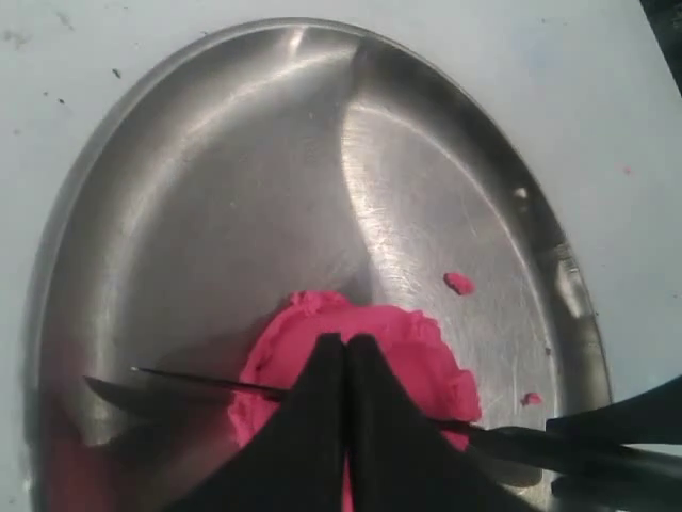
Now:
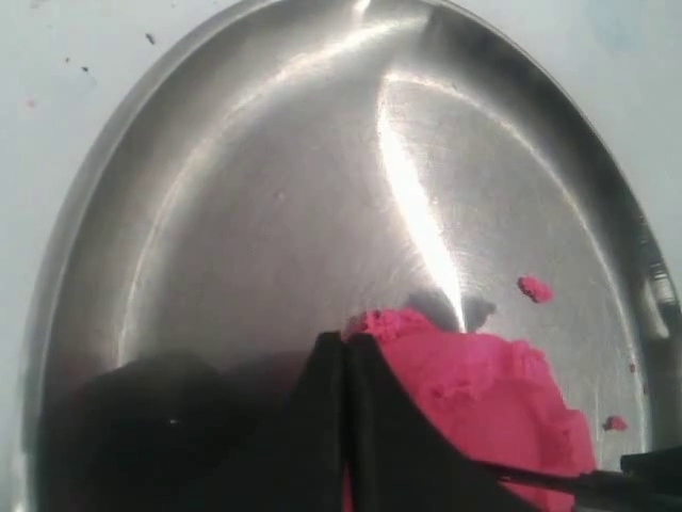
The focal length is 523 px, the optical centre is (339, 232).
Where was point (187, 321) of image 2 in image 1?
[152, 311]
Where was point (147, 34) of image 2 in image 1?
[114, 70]
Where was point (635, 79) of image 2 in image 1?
[556, 97]
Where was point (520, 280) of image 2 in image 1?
[445, 275]
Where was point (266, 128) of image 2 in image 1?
[219, 148]
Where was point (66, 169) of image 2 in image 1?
[47, 185]
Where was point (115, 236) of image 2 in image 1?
[91, 240]
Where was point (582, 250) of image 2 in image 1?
[502, 249]
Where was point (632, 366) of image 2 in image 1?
[548, 349]
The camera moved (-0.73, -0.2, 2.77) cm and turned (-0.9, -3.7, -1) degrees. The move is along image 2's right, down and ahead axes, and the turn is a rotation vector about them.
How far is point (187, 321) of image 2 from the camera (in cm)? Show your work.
In image 1: (152, 311)
Lens distortion: small
Without the rotation = (152, 311) rotated by (0.9, 3.7, 1) degrees = (188, 298)
Shift in y = 298 - 321 = -23 px
Pixels from centre = 298 - 232 = 66 px
Depth = (focal length * move down - pixels from centre * move ahead) / shift = (523 * (-0.2) - 66 * 2.77) / (-23) = (-104.6 - 182.82) / (-23) = -287.42 / (-23) = 12.5 cm
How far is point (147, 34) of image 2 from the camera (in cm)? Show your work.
In image 1: (114, 70)
Lens distortion: small
Without the rotation = (114, 70) rotated by (0.9, 3.7, 1) degrees = (155, 62)
Shift in y = 62 - 34 = 28 px
Pixels from centre = 62 - 232 = -170 px
Depth = (focal length * move down - pixels from centre * move ahead) / shift = (523 * (-0.2) - (-170) * 2.77) / 28 = (-104.6 - (-470.9)) / 28 = 366.3 / 28 = 13.1 cm
